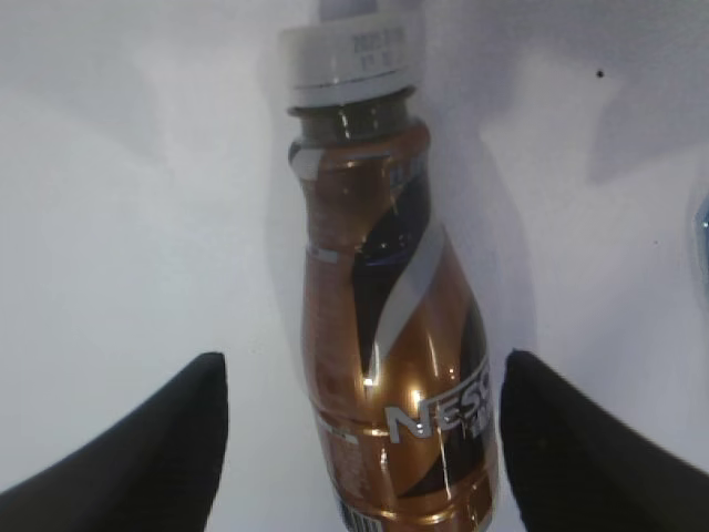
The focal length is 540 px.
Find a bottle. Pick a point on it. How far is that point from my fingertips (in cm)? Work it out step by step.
Where the fingertips would meet: pixel (365, 390), depth ~ 12.0 cm
Bottle: pixel (394, 349), depth ~ 14.2 cm
Forward = object depth - fingertip depth = 14.2 - 12.0 = 2.2 cm
Right of the fingertips ~ 0.8 cm
Down from the fingertips ~ -0.5 cm
Straight-line distance = sqrt(forward**2 + right**2 + down**2) = sqrt(2.2**2 + 0.8**2 + (-0.5)**2) = 2.4 cm
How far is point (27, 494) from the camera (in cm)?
6.9
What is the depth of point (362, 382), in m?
0.146
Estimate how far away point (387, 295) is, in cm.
14.0
